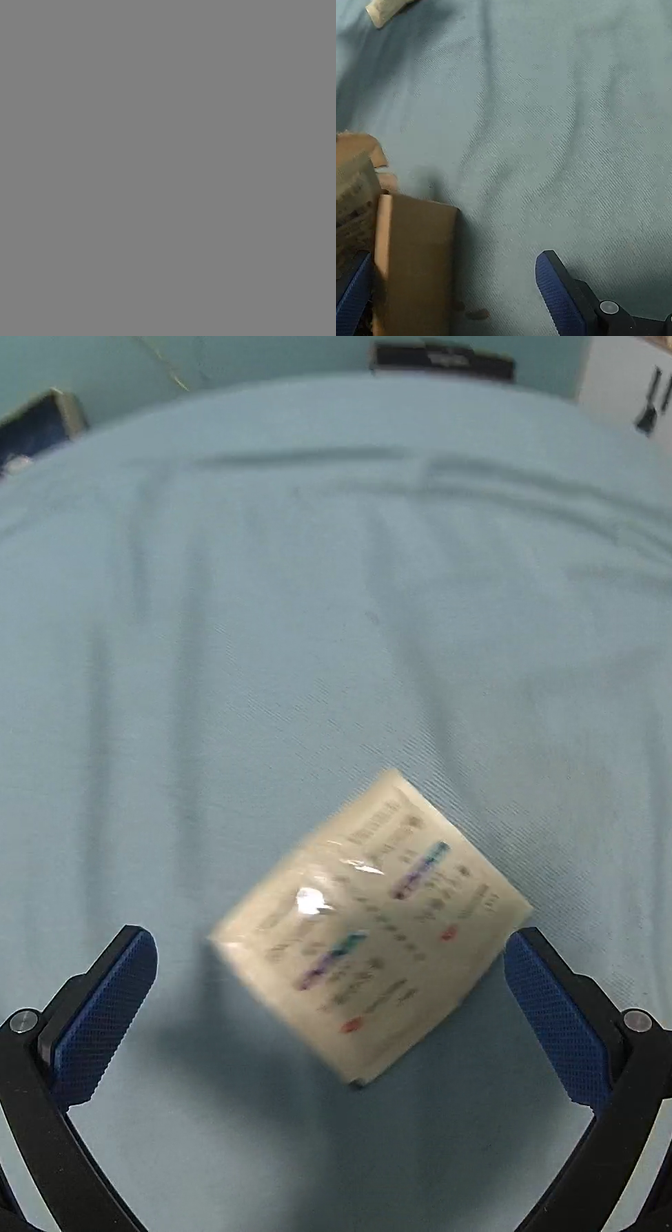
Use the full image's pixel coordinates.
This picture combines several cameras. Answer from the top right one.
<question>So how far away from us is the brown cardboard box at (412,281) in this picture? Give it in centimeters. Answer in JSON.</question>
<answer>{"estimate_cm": 11.1}</answer>
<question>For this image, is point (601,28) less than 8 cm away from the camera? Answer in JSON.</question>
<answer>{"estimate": false}</answer>
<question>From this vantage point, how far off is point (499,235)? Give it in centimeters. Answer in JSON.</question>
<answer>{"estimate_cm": 15.5}</answer>
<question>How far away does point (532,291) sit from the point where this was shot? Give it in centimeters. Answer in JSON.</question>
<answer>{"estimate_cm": 14.1}</answer>
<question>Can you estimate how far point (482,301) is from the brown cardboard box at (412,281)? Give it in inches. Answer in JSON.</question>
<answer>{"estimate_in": 2.1}</answer>
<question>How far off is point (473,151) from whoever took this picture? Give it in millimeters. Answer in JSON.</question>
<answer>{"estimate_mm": 173}</answer>
